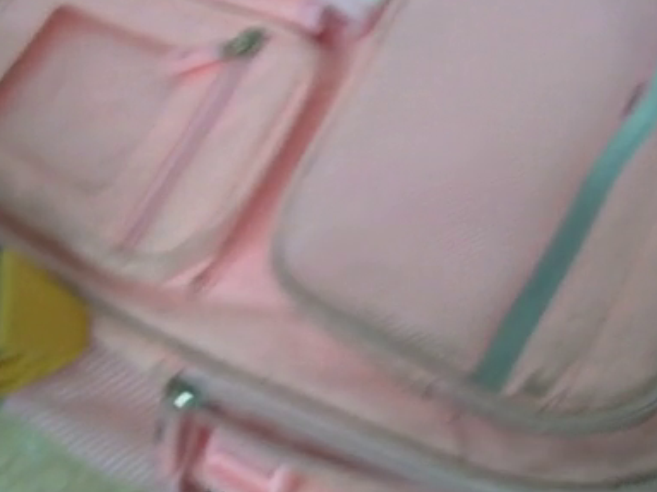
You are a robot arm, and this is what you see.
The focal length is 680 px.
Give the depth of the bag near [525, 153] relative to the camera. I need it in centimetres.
21.9 cm from the camera.
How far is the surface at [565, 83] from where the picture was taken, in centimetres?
Close to 22.4 cm.
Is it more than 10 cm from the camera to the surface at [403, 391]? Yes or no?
yes
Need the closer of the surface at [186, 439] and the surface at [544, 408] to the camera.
The surface at [544, 408] sits closer.
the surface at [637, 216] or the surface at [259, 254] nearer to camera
The surface at [637, 216], I think.
